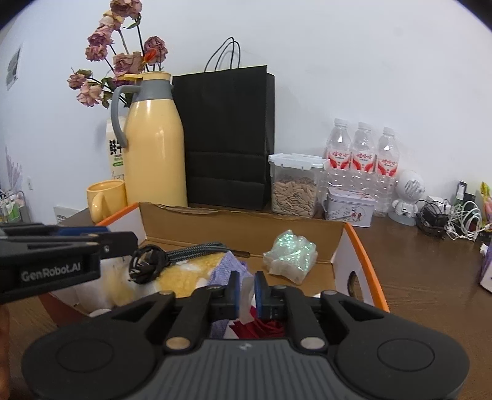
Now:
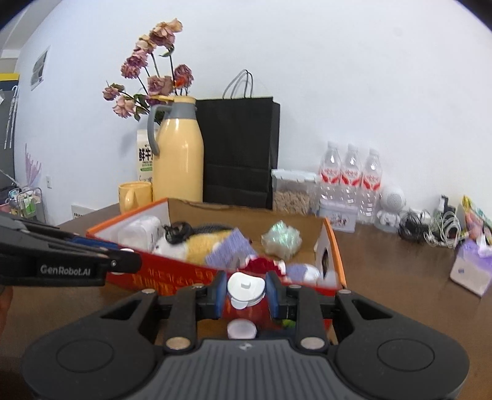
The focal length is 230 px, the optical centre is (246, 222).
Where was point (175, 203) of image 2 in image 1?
[149, 208]
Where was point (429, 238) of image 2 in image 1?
[449, 230]
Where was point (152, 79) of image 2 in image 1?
[118, 57]
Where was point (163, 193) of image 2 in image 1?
[137, 192]
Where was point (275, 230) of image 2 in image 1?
[282, 244]
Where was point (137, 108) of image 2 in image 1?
[105, 93]
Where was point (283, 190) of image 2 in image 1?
[284, 179]
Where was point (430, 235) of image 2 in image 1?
[450, 227]
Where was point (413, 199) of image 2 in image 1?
[431, 185]
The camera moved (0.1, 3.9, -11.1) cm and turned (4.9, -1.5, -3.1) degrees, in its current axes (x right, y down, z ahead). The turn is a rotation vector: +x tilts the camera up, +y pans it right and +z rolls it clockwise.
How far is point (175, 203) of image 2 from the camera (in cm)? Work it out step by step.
In image 1: (149, 208)
Lens distortion: too large to triangulate
Estimated depth ≈ 46.3 cm
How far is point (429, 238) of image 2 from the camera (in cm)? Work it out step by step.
In image 1: (449, 230)
Lens distortion: too large to triangulate
Estimated depth ≈ 50.9 cm
